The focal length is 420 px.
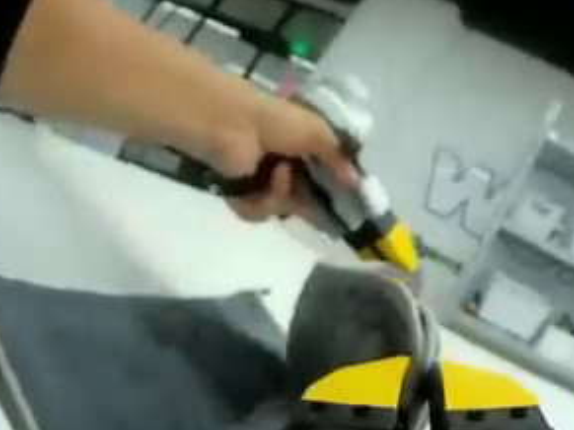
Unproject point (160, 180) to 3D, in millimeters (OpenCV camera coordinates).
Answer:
(-287, -70, 911)

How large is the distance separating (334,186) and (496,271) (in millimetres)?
2534

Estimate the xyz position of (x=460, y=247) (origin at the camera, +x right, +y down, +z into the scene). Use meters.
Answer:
(1.132, 0.231, 2.591)

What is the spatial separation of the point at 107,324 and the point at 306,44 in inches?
155.10

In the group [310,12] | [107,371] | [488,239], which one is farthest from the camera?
[310,12]

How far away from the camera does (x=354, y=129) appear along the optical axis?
349 mm

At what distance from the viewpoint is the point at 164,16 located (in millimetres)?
4606

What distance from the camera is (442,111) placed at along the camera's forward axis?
2.73 meters

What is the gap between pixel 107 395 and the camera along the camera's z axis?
20.4cm

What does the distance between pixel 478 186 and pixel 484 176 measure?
0.267 ft

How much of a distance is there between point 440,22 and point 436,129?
832mm

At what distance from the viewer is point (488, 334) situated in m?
1.99

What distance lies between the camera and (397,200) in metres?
2.78

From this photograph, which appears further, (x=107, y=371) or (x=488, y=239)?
(x=488, y=239)

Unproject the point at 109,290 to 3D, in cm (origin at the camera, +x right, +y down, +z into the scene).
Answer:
(-16.0, 6.8, 34.4)

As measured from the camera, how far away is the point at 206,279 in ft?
1.71

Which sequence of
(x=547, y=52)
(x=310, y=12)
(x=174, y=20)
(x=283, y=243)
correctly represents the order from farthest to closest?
(x=174, y=20)
(x=310, y=12)
(x=547, y=52)
(x=283, y=243)

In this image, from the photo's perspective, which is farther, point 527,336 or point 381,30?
point 381,30

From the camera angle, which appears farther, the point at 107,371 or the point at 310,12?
the point at 310,12

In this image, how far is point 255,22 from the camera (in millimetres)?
4066

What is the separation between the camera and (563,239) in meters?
1.93

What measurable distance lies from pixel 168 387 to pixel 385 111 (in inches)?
109.07

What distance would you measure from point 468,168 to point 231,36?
113.05 inches
